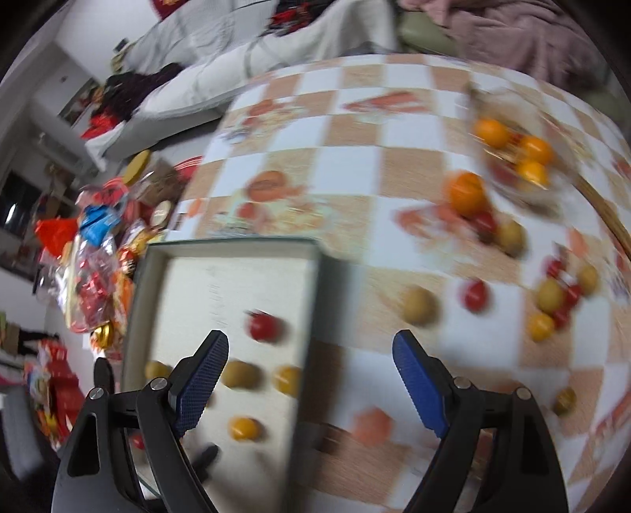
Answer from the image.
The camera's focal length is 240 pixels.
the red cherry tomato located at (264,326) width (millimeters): 24
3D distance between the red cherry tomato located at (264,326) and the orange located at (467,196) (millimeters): 180
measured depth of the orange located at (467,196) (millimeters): 146
